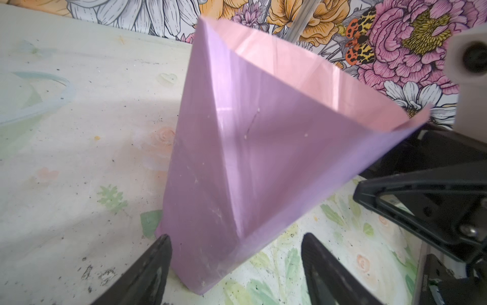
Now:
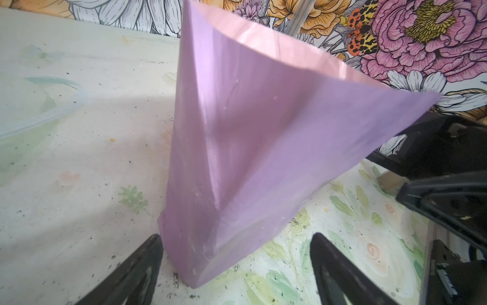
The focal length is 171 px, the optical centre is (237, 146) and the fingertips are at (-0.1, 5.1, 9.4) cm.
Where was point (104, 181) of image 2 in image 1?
[83, 179]
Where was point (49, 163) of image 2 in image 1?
[27, 158]
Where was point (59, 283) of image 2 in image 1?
[22, 284]
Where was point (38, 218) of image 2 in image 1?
[8, 215]
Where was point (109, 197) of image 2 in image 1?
[87, 196]
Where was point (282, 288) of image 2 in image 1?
[263, 299]
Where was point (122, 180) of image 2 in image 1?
[102, 179]
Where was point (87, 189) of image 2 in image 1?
[64, 187]
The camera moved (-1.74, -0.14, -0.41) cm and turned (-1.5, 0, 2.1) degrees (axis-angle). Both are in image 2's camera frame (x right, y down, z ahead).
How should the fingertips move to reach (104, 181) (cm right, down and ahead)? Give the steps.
Same point in image 1: (83, 179)
Lens distortion: small
With the camera's turn undone = (83, 179) rotated by (1.5, 0, -2.1) degrees = (85, 180)
Parallax in x = 85 - 104 = -19 px
Pixels from centre = 85 - 237 = -152 px
Depth = (focal length · move right - pixels from centre · move ahead) / parallax = (171 · (-1.74) - (-152) · (-0.41)) / (-19) = (-297.54 - 62.32) / (-19) = -359.86 / (-19) = 18.9 cm
Right of the camera ≈ -14.7 cm
Down from the camera ≈ 3.6 cm
Offset = (right, down, depth) - fingertips = (-14.7, 3.6, 18.9) - (-0.1, 5.1, 9.4) = (-14.6, -1.5, 9.5) cm
Is that point where the fingertips would close? no
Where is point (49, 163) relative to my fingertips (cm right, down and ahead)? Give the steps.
Same point in image 1: (27, 158)
Lens distortion: small
With the camera's turn undone = (27, 158) rotated by (1.5, 0, -2.1) degrees = (28, 161)
Parallax in x = 28 - 49 = -21 px
Pixels from centre = 28 - 237 = -209 px
Depth = (focal length · move right - pixels from centre · move ahead) / parallax = (171 · (-1.74) - (-209) · (-0.41)) / (-21) = (-297.54 - 85.69) / (-21) = -383.23 / (-21) = 18.2 cm
Right of the camera = (x - centre x) · depth / focal length = (49 - 237) · 18.2 / 171 = -20.0 cm
Down from the camera = (y - centre y) · depth / focal length = (163 - 146) · 18.2 / 171 = 1.8 cm
Offset = (right, down, depth) - fingertips = (-20.0, 1.8, 18.2) - (-0.1, 5.1, 9.4) = (-19.9, -3.3, 8.8) cm
Is that point where the fingertips would close? no
